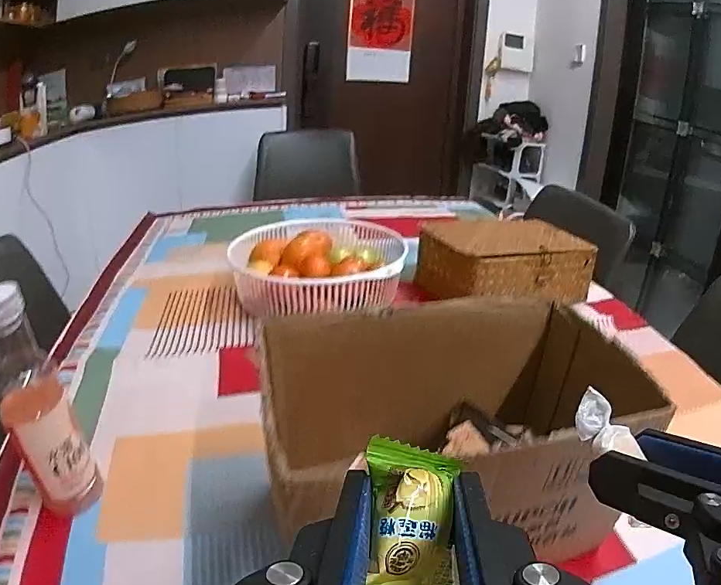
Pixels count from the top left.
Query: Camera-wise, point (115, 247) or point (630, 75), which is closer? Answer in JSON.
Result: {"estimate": "point (630, 75)"}
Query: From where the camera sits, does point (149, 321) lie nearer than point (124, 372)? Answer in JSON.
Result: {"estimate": false}
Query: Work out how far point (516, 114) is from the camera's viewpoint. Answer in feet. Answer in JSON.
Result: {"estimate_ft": 7.2}
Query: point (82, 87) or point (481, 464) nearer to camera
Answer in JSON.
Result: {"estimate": "point (481, 464)"}
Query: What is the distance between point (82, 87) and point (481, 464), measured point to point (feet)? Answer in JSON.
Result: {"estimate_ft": 7.9}
